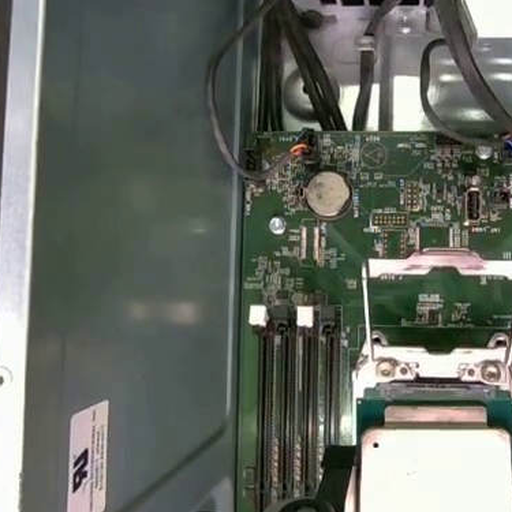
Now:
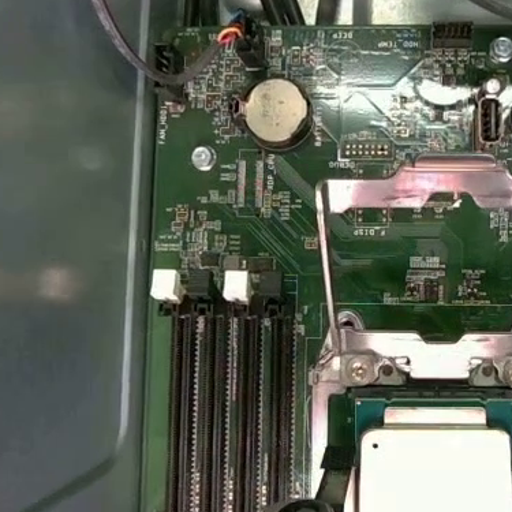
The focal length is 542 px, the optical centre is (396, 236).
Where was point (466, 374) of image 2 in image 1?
[456, 374]
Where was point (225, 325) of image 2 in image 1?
[295, 340]
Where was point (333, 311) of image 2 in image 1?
[370, 334]
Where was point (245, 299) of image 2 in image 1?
[310, 325]
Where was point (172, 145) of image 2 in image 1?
[255, 215]
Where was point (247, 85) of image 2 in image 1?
[307, 174]
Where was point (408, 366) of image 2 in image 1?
[418, 368]
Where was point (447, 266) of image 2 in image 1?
[444, 301]
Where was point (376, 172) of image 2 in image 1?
[396, 238]
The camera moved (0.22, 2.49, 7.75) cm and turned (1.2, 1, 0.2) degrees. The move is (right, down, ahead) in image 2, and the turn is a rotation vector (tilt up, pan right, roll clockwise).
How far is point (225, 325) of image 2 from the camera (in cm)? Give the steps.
Match in image 1: (295, 340)
Lens distortion: small
With the camera's turn undone = (295, 340) rotated by (-1.2, -1, -0.2) degrees = (285, 353)
Shift in x = 285 - 225 = 60 px
Pixels from centre = 285 - 396 = -111 px
Depth = (focal length * move right - pixels from centre * move ahead) / shift = (542 * 0.22 - (-111) * 7.75) / 60 = (119.24 - (-860.25)) / 60 = 979.49 / 60 = 16.3 cm
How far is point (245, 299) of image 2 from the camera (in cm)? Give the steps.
Match in image 1: (310, 325)
Lens distortion: small
With the camera's turn undone = (310, 325) rotated by (-1.2, -1, -0.2) degrees = (300, 337)
Shift in x = 300 - 245 = 55 px
Pixels from centre = 300 - 396 = -96 px
Depth = (focal length * move right - pixels from centre * move ahead) / shift = (542 * 0.22 - (-96) * 7.75) / 55 = (119.24 - (-744)) / 55 = 863.24 / 55 = 15.7 cm
